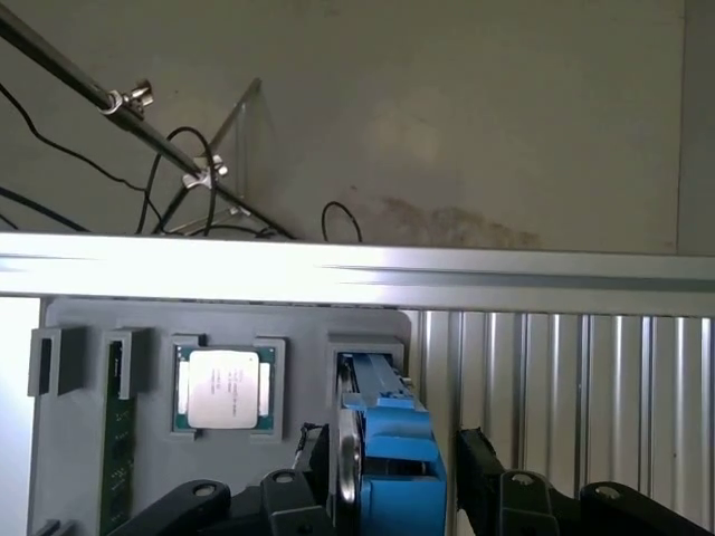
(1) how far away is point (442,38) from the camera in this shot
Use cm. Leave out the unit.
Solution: 113.6
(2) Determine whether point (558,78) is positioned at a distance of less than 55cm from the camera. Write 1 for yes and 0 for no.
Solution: 0
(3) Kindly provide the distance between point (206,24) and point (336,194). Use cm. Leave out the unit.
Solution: 55.3
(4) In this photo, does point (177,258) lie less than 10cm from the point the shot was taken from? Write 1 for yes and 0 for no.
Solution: 0
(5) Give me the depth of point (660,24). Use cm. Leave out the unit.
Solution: 116.4
